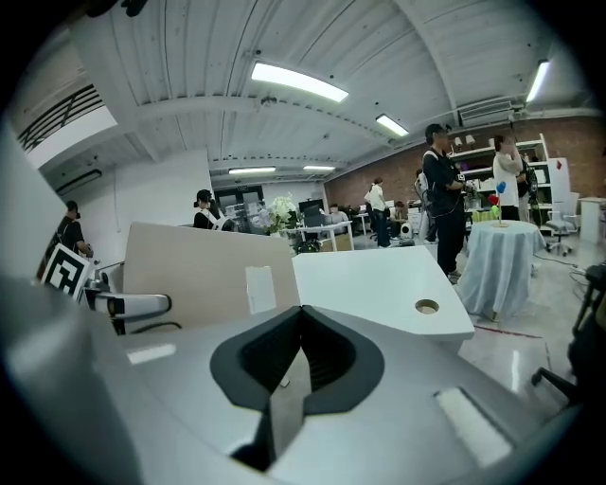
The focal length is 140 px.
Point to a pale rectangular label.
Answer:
[260,290]

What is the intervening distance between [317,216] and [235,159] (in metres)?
2.534

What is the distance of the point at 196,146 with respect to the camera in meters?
2.061

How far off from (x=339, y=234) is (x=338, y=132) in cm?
241.1

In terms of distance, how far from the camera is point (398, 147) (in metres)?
3.349

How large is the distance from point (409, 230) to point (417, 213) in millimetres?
524

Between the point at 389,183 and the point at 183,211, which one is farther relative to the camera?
the point at 389,183

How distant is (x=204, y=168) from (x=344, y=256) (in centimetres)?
290.6

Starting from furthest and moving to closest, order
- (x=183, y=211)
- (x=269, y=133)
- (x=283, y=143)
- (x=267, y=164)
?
(x=267, y=164) → (x=283, y=143) → (x=269, y=133) → (x=183, y=211)

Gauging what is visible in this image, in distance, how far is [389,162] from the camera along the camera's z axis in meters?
3.757

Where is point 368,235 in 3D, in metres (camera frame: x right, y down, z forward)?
(2.041, -0.085, 4.292)

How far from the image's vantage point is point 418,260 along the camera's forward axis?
0.489m

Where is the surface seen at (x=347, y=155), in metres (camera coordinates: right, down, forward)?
(1.476, -2.773, 4.331)

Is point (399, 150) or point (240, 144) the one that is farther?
point (399, 150)

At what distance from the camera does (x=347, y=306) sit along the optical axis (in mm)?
352

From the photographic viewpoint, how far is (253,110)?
59.41 inches

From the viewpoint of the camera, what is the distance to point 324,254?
910 mm

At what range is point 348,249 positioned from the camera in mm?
2742
